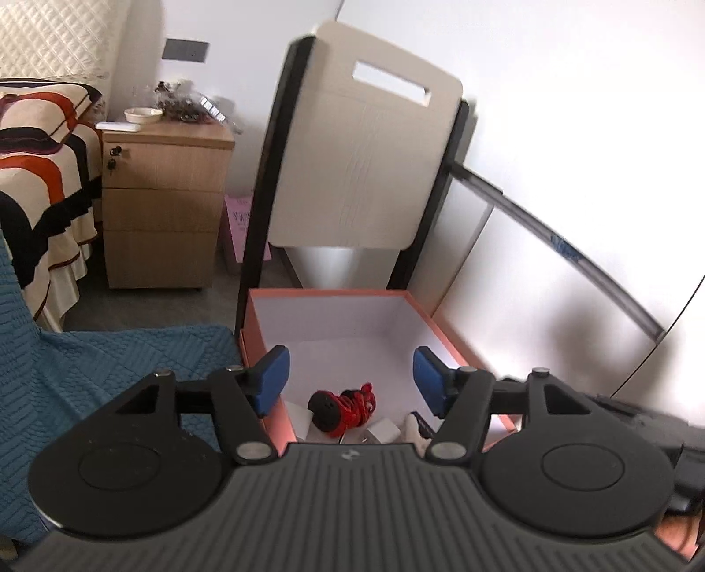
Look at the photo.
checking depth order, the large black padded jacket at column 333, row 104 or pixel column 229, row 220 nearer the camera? Not found.
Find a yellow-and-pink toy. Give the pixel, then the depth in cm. Not in view.
